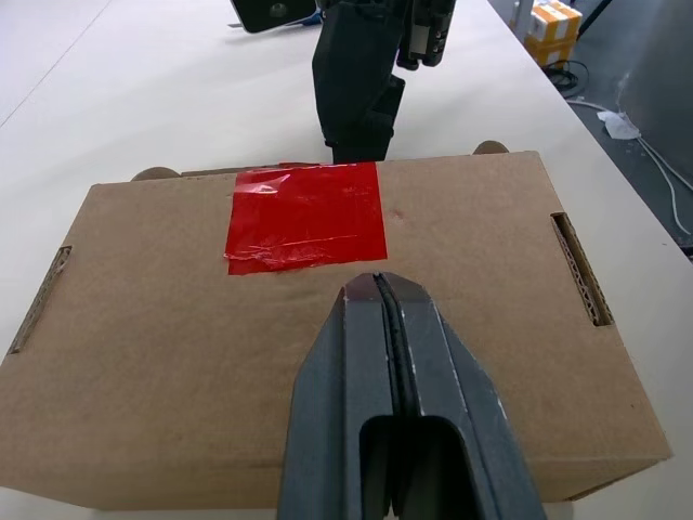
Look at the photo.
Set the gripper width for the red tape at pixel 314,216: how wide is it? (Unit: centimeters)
The red tape at pixel 314,216: about 4.3cm.
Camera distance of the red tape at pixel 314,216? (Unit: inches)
Around 4.8in.
